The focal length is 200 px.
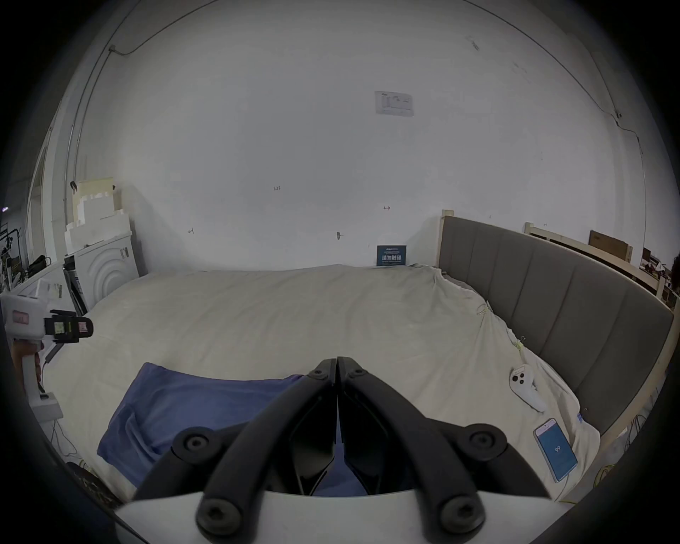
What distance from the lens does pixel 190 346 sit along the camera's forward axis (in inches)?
18.16

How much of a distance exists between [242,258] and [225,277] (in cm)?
20.3

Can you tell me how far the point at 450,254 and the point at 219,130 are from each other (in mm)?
1504

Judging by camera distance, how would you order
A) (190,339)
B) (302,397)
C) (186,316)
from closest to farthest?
(302,397)
(190,339)
(186,316)

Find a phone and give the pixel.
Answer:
[555, 453]

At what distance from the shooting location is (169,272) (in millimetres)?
1049

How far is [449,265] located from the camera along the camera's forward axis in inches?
36.58

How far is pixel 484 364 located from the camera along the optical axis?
379 millimetres

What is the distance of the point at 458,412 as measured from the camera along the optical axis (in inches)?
11.34

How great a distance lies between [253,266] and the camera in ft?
3.83

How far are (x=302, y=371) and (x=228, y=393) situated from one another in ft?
0.59

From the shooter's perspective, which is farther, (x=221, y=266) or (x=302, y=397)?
(x=221, y=266)

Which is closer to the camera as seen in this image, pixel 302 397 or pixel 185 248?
pixel 302 397

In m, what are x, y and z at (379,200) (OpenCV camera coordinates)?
(0.214, -0.396, 1.055)

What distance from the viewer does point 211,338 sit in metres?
0.51

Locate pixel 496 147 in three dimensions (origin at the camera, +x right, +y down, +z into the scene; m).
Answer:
(1.038, -0.833, 0.902)

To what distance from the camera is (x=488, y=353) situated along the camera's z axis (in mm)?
403

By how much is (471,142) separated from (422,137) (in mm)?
356

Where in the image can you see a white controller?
(524,386)

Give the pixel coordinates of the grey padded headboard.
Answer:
(553, 295)
